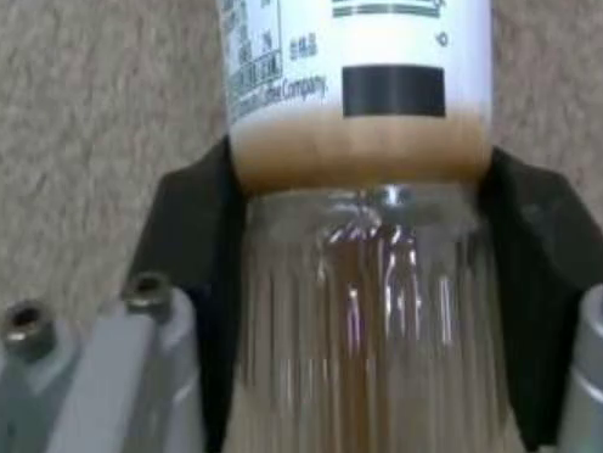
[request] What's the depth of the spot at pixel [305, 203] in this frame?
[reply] Approximately 0.11 m
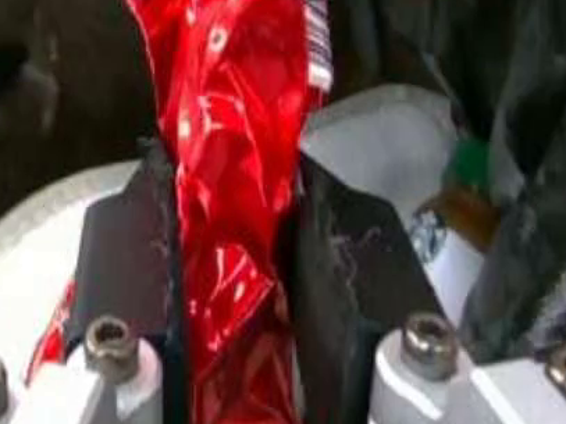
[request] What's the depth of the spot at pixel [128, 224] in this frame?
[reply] Approximately 0.10 m
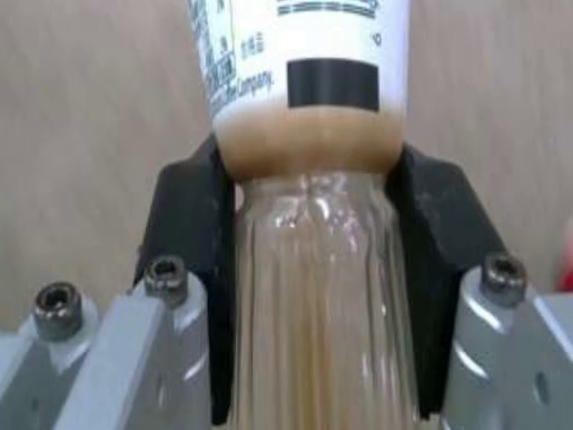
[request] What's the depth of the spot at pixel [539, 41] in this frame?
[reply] Approximately 0.55 m
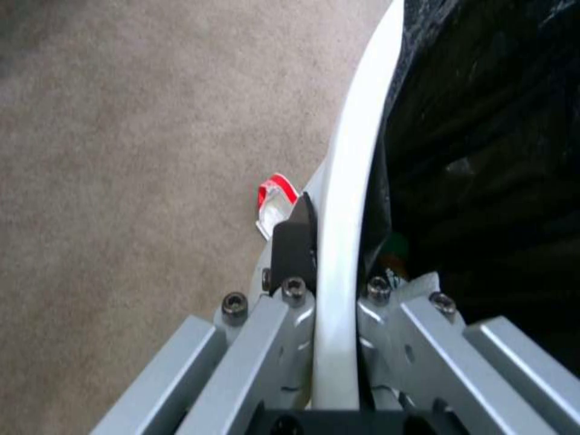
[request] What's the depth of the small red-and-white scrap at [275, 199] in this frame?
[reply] Approximately 0.56 m
